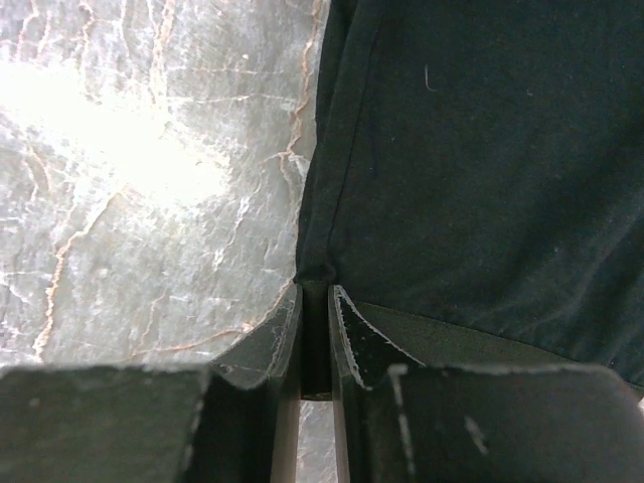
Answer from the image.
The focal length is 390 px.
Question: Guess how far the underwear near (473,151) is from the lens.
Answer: Maybe 14.3 cm.

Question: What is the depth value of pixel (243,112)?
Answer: Somewhere near 13.5 cm.

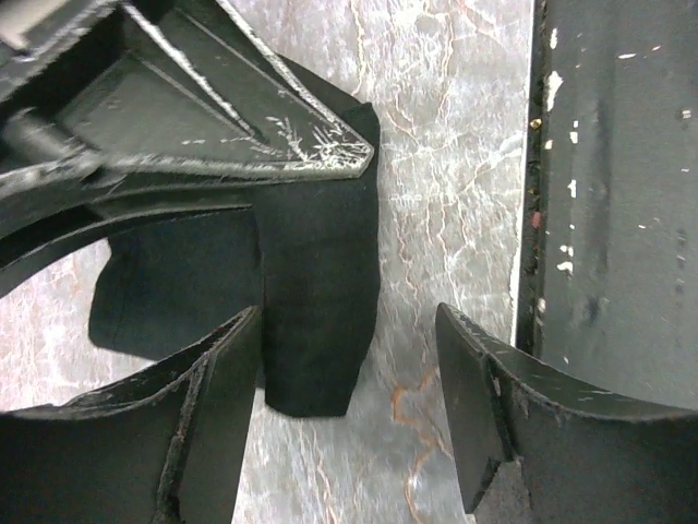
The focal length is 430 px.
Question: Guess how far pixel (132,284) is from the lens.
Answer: Maybe 20.3 cm.

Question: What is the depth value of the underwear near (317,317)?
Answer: Somewhere near 15.1 cm.

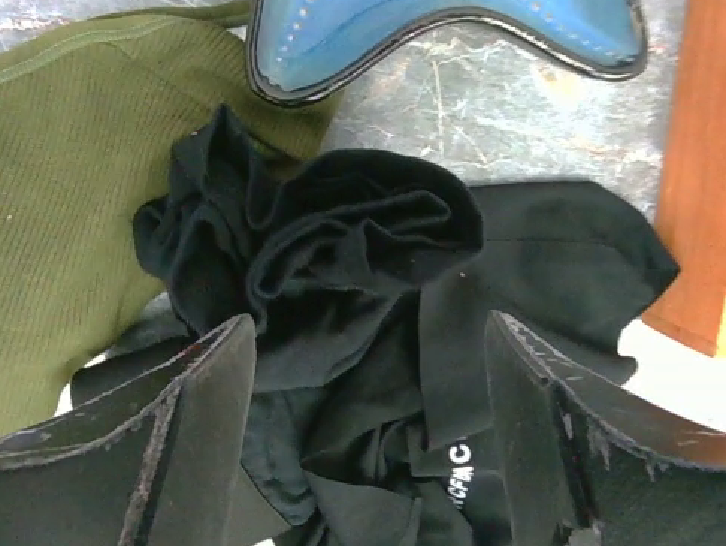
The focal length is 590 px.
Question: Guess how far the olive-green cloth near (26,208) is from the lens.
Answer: Maybe 18.2 cm.

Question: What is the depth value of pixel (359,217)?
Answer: Somewhere near 17.4 cm.

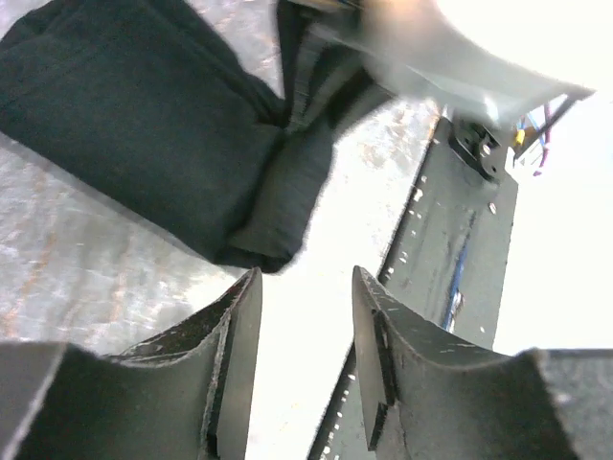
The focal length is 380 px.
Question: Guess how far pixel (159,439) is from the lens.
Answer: Maybe 5.4 cm.

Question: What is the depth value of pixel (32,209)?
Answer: Somewhere near 16.0 cm.

